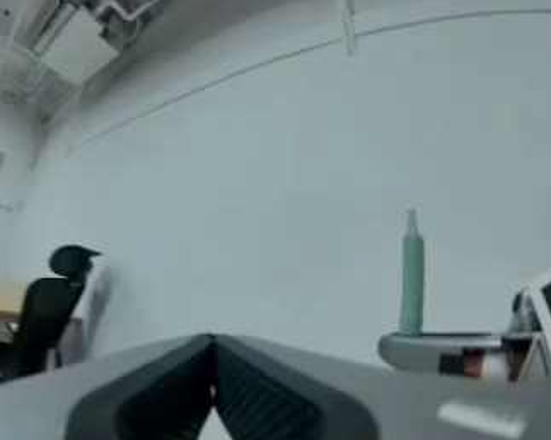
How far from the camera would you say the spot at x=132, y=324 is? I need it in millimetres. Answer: 1024mm from the camera.
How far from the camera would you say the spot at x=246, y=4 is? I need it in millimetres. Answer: 1413mm from the camera.
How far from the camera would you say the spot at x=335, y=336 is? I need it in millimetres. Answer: 726mm from the camera.
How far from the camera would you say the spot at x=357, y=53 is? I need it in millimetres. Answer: 964mm from the camera.
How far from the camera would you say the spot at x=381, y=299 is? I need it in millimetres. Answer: 709mm from the camera.
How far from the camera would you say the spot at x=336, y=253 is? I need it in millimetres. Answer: 796mm from the camera.
